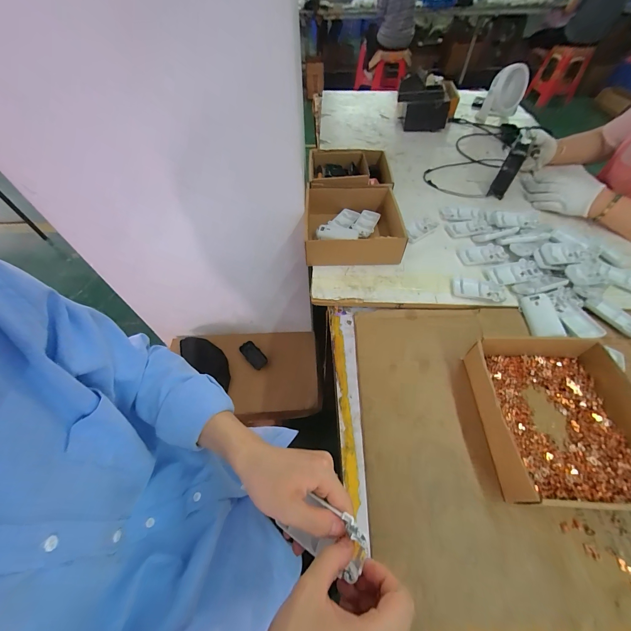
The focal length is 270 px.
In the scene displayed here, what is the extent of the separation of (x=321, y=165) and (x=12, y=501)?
0.783 m

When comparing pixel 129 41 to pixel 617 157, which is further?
pixel 617 157

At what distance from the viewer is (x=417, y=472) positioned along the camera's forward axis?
374mm

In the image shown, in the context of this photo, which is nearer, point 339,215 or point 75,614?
point 75,614

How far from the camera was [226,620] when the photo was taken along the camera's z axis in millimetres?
342

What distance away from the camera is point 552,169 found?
793mm

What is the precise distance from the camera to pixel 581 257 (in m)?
0.542

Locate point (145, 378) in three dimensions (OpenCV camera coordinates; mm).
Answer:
(-219, 82, 353)

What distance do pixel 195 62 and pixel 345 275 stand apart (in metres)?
0.395

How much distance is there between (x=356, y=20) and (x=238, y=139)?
2.023 meters

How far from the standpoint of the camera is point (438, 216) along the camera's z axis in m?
0.665

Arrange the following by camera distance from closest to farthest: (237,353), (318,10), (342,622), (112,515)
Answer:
(342,622)
(112,515)
(237,353)
(318,10)

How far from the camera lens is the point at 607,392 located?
0.389 metres

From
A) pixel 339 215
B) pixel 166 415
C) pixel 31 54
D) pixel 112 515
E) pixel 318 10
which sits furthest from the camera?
pixel 318 10

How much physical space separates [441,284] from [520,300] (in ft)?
0.476

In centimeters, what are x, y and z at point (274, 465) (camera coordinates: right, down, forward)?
(-4.2, 15.4, 28.1)

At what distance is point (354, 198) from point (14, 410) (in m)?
0.633

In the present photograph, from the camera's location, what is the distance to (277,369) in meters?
0.875

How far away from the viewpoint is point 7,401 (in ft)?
0.674

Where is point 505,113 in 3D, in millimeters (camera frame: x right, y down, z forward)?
(678, -719, 971)

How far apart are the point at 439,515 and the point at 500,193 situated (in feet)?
2.437

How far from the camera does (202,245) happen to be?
0.666 m

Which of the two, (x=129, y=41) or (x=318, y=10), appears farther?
(x=318, y=10)
